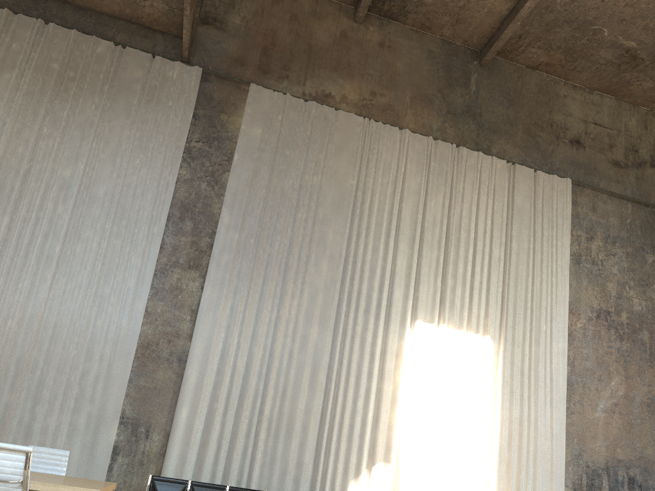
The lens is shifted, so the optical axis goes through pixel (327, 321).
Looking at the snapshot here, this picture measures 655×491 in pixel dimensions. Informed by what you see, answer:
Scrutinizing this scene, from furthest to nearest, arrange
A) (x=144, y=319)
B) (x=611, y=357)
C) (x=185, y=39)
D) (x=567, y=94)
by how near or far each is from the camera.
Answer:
1. (x=567, y=94)
2. (x=611, y=357)
3. (x=185, y=39)
4. (x=144, y=319)

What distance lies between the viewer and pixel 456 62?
43.7 feet

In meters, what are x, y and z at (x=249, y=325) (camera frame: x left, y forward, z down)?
(1.43, 10.35, 0.08)

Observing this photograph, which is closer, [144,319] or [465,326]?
[144,319]

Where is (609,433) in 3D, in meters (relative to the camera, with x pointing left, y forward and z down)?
(-6.04, 12.05, 2.40)

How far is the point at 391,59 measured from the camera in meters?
12.8

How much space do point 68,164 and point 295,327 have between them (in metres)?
5.05

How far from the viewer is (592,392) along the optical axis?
12186 millimetres

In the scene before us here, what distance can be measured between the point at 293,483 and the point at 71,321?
472cm

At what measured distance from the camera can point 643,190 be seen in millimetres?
13977

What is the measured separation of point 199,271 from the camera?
1050 cm

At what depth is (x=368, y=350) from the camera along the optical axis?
10879 mm

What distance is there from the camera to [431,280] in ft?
38.0

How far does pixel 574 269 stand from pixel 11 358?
37.8 ft

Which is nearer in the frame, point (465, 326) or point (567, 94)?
point (465, 326)

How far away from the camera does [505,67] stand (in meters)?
13.7

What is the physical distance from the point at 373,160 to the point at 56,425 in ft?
25.8

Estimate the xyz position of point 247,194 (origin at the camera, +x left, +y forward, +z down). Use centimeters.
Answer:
(155, 1092, -246)

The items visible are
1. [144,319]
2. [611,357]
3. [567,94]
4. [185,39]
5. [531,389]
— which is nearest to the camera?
[144,319]

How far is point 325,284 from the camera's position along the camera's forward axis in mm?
10937

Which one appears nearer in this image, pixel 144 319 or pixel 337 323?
pixel 144 319

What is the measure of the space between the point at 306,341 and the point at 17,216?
5499 millimetres

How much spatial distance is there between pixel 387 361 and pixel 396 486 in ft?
7.65
